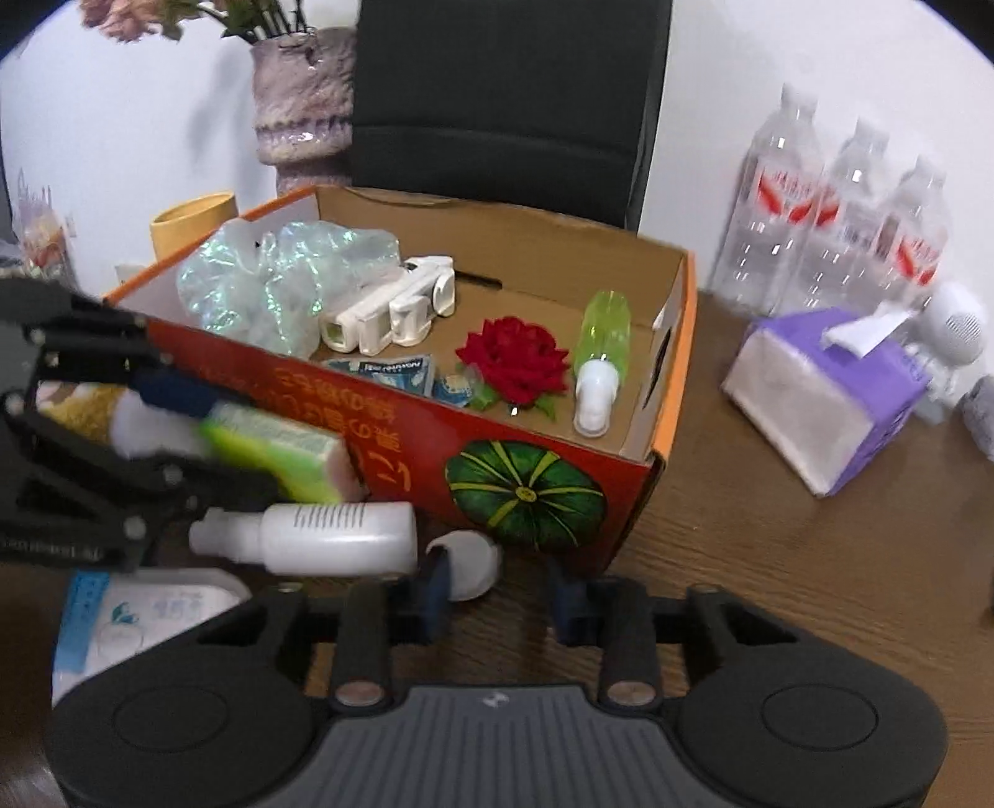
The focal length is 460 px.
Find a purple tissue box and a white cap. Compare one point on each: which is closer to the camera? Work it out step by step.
Purple tissue box: at (825, 398), depth ≈ 19.7 cm
White cap: at (472, 562), depth ≈ 16.6 cm
Depths: 16.6 < 19.7
Closer: white cap
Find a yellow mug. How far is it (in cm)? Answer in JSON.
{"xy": [192, 217], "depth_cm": 30.5}
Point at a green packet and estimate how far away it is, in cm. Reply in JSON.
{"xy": [280, 447], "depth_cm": 15.6}
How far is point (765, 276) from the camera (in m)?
0.343
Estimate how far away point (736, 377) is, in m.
0.255
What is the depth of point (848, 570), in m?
0.181
